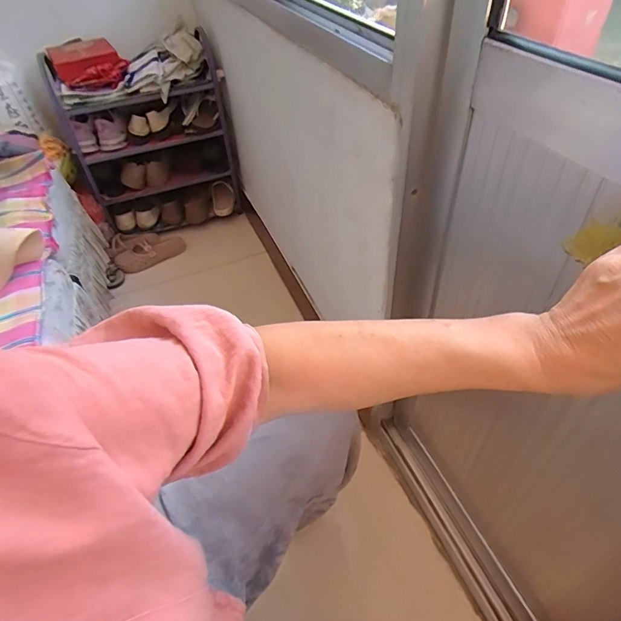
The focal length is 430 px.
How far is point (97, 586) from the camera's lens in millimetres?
212

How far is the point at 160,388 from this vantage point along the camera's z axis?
0.249 m

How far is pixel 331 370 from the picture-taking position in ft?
1.022

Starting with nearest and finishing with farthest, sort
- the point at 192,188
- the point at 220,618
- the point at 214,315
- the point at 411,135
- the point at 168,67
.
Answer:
the point at 214,315, the point at 220,618, the point at 411,135, the point at 168,67, the point at 192,188

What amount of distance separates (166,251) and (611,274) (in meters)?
1.603

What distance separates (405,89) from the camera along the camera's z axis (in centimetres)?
50.7

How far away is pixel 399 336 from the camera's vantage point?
0.318m

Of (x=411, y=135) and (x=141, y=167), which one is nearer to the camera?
(x=411, y=135)

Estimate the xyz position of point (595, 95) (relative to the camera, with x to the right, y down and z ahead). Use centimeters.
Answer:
(77.9, -58.7, 118.1)

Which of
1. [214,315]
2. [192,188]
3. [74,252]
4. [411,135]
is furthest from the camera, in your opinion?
[192,188]

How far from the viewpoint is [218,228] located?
5.954 feet

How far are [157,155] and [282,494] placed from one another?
149.0 cm

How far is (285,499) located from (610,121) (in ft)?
4.352

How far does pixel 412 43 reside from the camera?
0.474 meters

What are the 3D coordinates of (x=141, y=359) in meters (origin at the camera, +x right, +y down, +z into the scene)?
(-0.101, 0.029, 0.259)

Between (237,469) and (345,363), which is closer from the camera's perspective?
(345,363)

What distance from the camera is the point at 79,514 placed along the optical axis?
0.609 ft

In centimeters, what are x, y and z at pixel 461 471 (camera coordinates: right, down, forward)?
(28.2, 30.0, 80.7)

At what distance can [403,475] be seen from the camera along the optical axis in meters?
0.988

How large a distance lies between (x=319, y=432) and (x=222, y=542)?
0.163 m

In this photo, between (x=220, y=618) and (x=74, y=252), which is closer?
(x=220, y=618)

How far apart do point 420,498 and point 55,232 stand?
1.086 metres

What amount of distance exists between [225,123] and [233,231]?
0.456m
